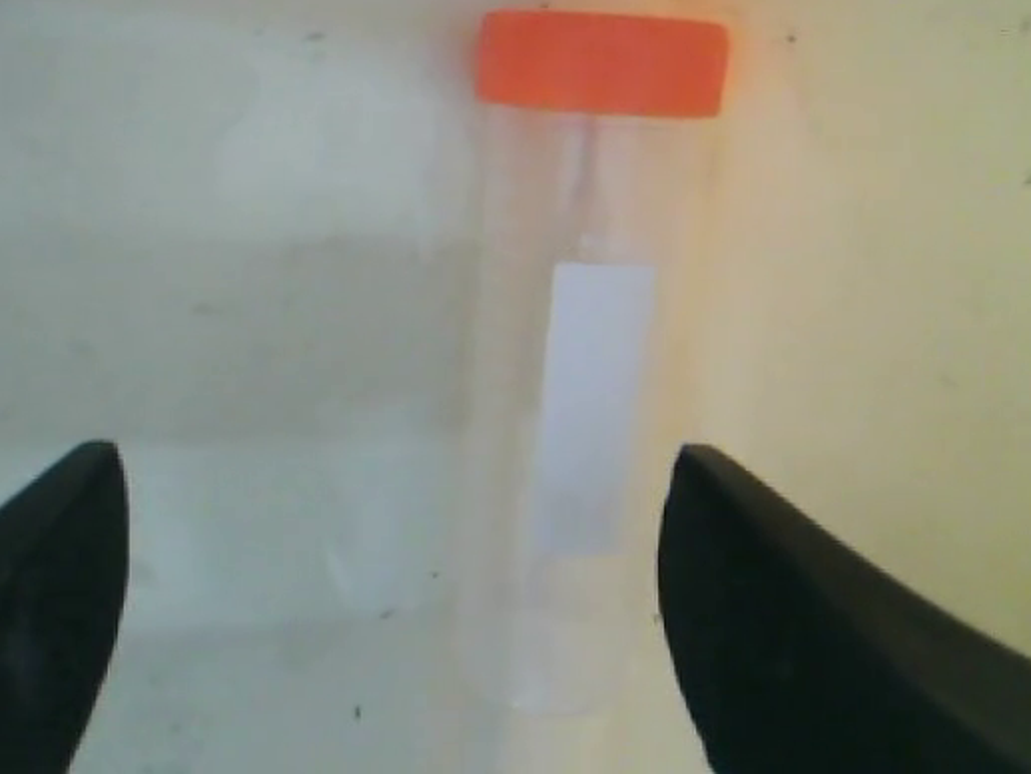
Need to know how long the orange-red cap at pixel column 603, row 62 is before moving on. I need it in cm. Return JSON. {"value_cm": 3.5}
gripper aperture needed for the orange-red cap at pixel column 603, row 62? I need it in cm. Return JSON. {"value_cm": 1.3}
